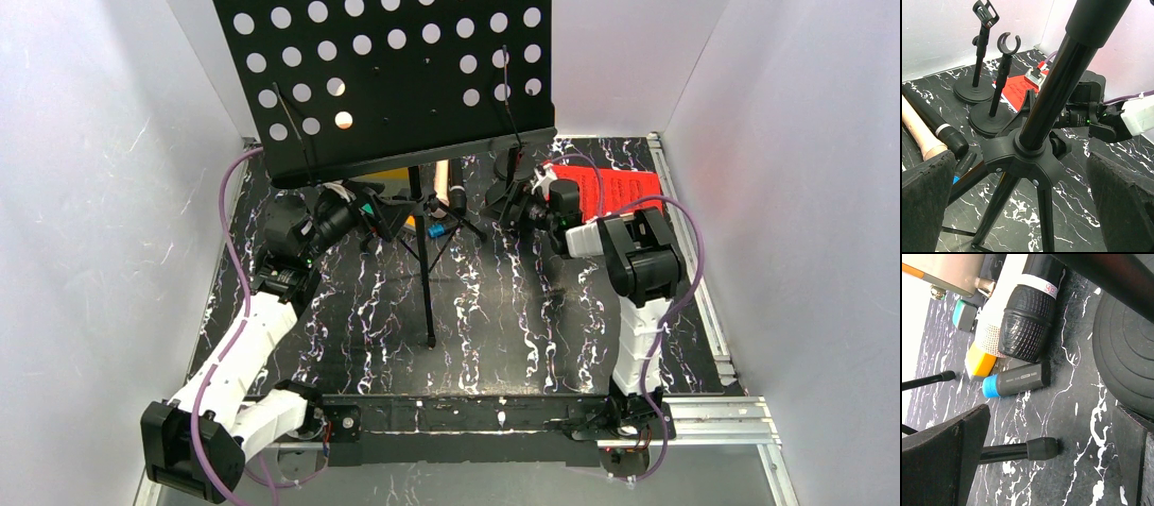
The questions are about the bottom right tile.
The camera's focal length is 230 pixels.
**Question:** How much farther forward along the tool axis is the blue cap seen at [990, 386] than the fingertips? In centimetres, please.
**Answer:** 8.1cm.

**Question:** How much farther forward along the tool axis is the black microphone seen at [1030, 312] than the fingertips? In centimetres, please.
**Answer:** 8.2cm.

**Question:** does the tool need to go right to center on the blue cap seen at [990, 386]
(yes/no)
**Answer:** No.

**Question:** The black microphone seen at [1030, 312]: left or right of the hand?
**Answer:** Left.

